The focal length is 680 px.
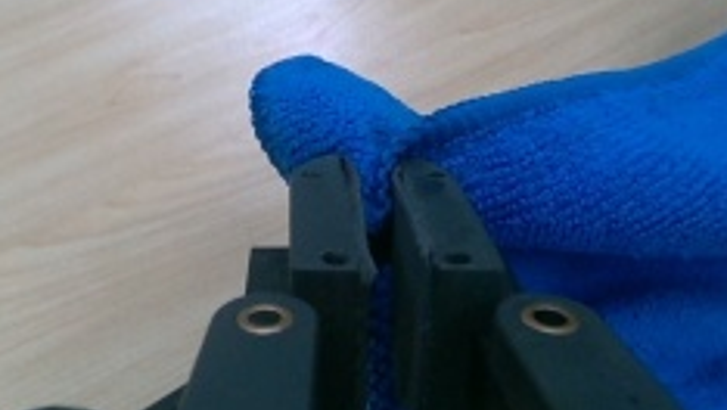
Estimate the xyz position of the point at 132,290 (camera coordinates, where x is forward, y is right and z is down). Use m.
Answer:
(0.206, -0.073, 0.027)

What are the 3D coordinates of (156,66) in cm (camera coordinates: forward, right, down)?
(28.3, -9.0, -6.0)

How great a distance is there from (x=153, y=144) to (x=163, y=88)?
0.03m

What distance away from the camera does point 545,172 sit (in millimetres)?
114

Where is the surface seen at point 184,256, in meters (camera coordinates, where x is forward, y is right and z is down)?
(0.216, -0.058, 0.017)

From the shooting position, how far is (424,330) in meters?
0.08

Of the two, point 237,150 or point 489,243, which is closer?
point 489,243

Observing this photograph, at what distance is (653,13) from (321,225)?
285 millimetres

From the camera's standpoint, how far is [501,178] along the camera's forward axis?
11.6 cm

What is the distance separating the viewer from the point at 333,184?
95mm

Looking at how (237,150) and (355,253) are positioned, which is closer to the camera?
(355,253)

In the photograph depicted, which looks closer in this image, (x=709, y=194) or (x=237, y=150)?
(x=709, y=194)

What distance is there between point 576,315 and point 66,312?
17.1 centimetres

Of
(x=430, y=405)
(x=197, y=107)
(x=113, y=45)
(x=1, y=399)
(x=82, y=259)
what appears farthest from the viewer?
(x=113, y=45)

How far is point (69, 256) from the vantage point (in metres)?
0.21

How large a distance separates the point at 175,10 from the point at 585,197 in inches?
9.98

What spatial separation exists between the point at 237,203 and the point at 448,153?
125 millimetres

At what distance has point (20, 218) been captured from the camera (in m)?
0.22

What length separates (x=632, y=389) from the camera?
0.06 metres

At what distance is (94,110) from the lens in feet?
0.86

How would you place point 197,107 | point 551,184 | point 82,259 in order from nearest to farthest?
point 551,184
point 82,259
point 197,107

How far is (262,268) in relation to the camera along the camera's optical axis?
90mm

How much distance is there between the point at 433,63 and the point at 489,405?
0.23m
